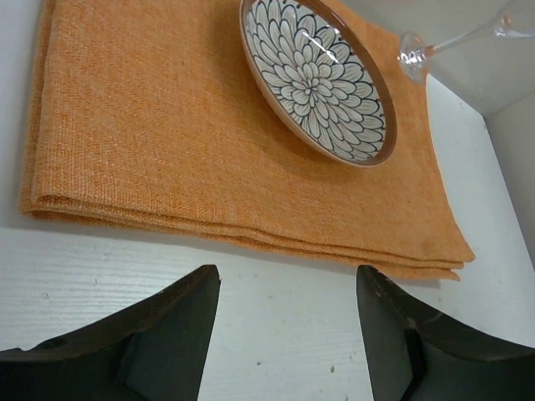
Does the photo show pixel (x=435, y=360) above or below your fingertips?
below

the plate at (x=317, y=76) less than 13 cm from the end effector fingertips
no

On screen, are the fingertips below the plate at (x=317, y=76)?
yes

